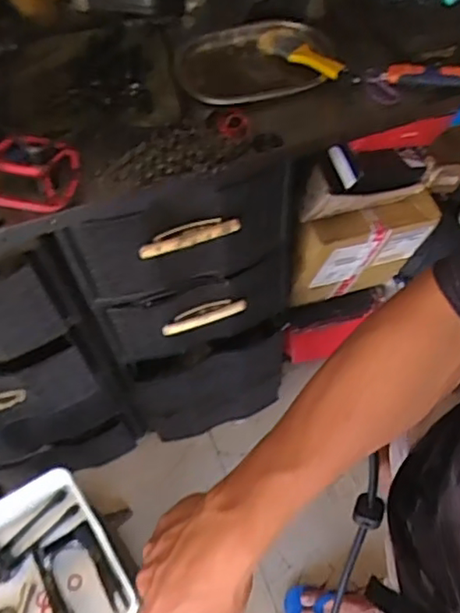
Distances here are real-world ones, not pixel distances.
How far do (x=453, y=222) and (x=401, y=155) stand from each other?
0.28 metres

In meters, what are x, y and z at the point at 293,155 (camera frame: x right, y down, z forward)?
(0.084, -0.198, 0.799)

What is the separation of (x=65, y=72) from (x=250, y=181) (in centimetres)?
30.0

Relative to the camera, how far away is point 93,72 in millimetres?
855

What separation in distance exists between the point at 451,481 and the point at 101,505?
1.09 meters

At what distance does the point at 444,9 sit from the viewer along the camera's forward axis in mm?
850

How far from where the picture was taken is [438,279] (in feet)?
1.35

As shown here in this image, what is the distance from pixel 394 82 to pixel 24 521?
0.88 meters

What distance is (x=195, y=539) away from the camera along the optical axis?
0.44 m

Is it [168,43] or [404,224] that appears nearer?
[168,43]

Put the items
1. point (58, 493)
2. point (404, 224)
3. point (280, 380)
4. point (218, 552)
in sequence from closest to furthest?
1. point (218, 552)
2. point (58, 493)
3. point (404, 224)
4. point (280, 380)

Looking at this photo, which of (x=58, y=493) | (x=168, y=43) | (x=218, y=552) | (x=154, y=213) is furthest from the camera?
(x=58, y=493)

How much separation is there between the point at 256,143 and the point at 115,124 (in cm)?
18.8

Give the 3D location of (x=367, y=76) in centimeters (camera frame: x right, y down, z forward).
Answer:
(19.2, -32.0, 84.0)

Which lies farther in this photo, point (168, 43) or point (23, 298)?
point (168, 43)

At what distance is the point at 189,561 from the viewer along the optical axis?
437 mm

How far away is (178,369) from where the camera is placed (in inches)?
46.42

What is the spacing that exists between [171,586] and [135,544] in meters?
1.01

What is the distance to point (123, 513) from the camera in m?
1.41

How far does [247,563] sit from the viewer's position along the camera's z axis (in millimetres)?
431

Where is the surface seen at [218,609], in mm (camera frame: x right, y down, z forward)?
(-7, 215, 440)

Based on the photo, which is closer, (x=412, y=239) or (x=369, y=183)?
(x=369, y=183)

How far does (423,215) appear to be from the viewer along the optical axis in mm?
1173
